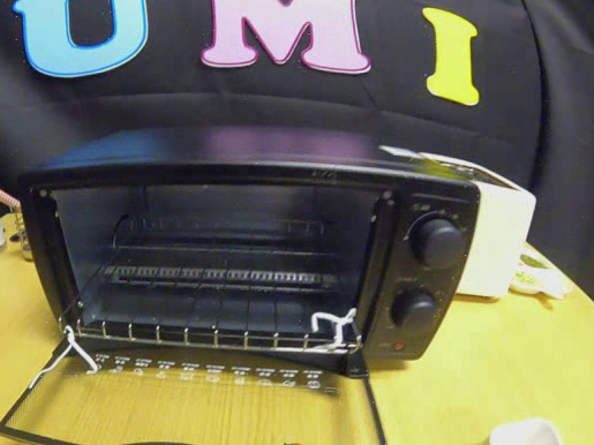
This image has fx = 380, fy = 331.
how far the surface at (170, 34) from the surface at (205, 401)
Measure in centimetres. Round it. I get 76 cm.
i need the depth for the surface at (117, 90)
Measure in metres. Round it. Roughly 0.68 m.
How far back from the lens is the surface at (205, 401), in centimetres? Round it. Looks like 26 cm.
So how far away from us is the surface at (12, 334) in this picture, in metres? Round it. It's roughly 0.30 m from the lens.
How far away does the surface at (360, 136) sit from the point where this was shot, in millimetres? Its depth is about 416 mm.
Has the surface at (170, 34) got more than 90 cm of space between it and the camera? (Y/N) N.
